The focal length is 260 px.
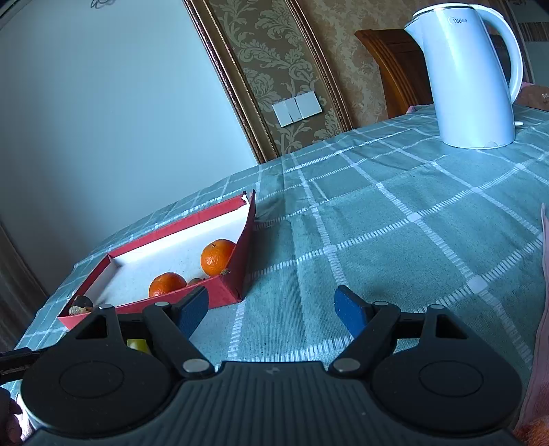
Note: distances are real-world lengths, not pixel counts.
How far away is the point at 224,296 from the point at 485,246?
0.736ft

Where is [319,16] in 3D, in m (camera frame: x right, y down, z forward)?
(0.193, -0.878, 0.776)

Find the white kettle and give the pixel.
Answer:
[470,79]

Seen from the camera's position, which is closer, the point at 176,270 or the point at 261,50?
the point at 176,270

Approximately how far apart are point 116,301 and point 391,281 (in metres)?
0.35

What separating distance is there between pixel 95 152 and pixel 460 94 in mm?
1094

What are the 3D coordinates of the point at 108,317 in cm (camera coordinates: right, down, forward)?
(-5.7, 3.1, 7.2)

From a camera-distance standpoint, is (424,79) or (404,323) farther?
(424,79)

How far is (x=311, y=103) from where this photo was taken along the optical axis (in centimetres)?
84.9

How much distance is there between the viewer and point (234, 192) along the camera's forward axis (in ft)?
1.74

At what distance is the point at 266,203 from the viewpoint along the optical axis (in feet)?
1.33

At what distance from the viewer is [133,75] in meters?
0.72

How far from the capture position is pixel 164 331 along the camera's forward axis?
0.07 m

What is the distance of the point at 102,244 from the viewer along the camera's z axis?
0.71 meters

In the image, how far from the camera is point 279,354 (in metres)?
0.16

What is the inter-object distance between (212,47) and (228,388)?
0.94 meters

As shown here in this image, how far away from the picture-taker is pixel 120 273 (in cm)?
39.8

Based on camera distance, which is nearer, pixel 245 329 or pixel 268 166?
pixel 245 329
